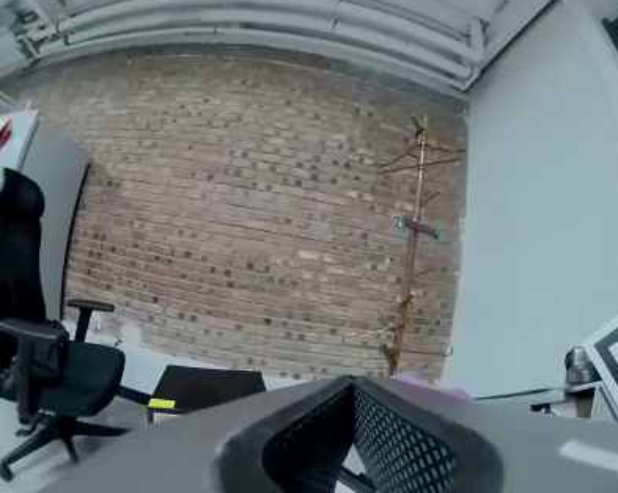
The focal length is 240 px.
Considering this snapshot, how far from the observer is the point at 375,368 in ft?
4.24

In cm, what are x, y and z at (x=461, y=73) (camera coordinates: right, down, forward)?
(97.5, -121.8, 123.1)

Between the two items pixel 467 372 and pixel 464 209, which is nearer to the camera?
pixel 467 372

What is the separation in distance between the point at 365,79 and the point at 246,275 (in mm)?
1545

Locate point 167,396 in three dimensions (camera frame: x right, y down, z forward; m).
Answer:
(-0.498, 0.491, 0.684)

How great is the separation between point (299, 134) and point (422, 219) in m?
0.93

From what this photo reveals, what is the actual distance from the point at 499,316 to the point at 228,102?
6.702 ft

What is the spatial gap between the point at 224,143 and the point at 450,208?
1.50 meters

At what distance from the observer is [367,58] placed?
1457mm

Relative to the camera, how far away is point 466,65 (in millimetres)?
1209

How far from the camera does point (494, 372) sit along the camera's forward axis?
89.7 centimetres

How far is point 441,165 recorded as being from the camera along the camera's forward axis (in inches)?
56.94

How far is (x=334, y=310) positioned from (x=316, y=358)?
0.999 feet

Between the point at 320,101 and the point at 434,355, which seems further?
the point at 320,101

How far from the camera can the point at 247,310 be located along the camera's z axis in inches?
51.70

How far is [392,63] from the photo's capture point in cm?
139.6

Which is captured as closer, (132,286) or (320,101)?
(132,286)

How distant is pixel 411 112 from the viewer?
4.855 feet

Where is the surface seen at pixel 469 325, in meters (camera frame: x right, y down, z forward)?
(0.949, 0.474, 1.179)

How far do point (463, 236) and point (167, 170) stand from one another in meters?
1.94

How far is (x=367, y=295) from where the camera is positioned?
1.34 metres
